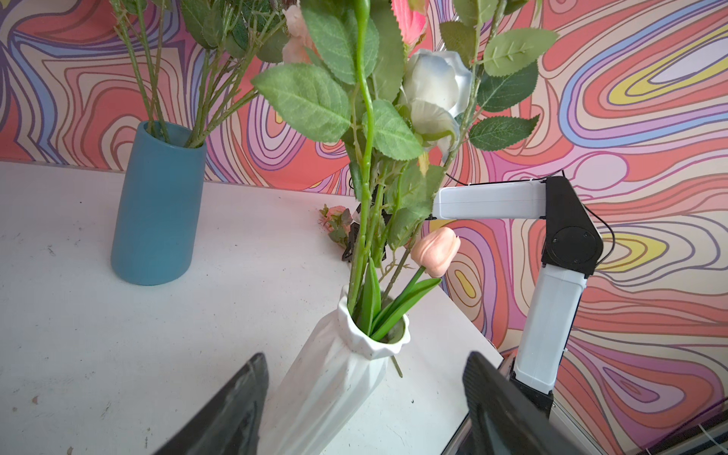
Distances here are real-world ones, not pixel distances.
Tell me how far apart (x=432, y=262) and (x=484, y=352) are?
57.7cm

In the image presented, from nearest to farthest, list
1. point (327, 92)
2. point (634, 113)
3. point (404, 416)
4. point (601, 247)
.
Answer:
1. point (327, 92)
2. point (601, 247)
3. point (404, 416)
4. point (634, 113)

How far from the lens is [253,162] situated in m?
0.729

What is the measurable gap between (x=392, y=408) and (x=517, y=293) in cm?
48.6

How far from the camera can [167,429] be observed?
278 mm

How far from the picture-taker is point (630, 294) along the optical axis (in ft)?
1.847

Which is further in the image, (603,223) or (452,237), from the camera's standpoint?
(603,223)

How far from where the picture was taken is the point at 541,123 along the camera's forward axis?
2.204 feet

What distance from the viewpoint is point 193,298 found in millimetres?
399

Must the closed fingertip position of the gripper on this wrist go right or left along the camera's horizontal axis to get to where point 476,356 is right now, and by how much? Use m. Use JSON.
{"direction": "right", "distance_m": 0.039}

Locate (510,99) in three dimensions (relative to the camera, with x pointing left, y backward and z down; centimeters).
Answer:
(-12.0, -20.9, -9.5)

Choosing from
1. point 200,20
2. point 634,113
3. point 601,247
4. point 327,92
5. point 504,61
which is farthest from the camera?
point 634,113

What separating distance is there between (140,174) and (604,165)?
877mm

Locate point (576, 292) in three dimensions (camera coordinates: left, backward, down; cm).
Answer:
(-31.2, -37.5, 9.5)

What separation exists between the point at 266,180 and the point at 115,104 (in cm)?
35.5

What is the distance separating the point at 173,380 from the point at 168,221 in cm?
18.8

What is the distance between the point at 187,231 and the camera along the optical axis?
37.4 cm

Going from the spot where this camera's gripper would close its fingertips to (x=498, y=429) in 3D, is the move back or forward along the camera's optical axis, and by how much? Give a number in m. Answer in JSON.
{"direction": "back", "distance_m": 0.020}

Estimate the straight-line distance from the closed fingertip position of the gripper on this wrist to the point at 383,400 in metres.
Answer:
0.399

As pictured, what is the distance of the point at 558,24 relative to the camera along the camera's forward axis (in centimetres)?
64.6

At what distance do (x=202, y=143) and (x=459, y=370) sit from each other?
0.625m

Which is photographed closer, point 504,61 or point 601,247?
point 504,61

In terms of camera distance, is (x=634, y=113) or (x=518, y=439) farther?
(x=634, y=113)

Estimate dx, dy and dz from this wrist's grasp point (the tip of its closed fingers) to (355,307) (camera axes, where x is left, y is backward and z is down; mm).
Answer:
(8, -118, 15)

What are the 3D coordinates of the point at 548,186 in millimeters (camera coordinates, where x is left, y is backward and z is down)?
(-276, -383, -52)

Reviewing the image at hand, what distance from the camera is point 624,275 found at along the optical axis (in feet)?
1.869

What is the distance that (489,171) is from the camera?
0.759 metres
